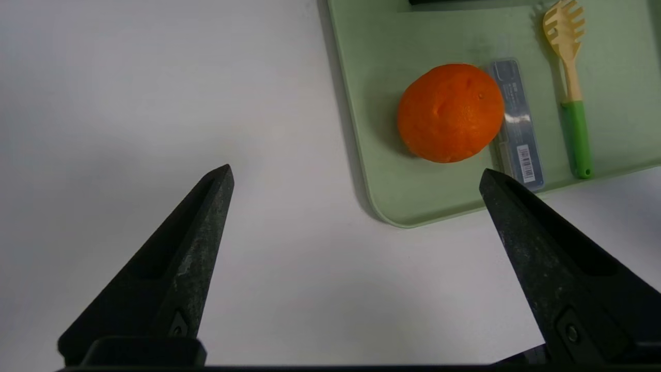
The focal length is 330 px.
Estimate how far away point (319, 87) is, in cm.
27.8
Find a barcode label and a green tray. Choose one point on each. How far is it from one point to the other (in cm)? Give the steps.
Barcode label: pixel (524, 150), depth ≈ 30.1 cm
Green tray: pixel (398, 39), depth ≈ 29.5 cm
Offset in the image plane ≈ 15.2 cm
Depth offset = 30.1 - 29.5 = 0.6 cm
Total distance = √(offset in the image plane² + depth offset²) = √(15.2² + 0.6²) = 15.2 cm
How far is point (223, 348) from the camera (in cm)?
24.8
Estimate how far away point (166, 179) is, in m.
0.246
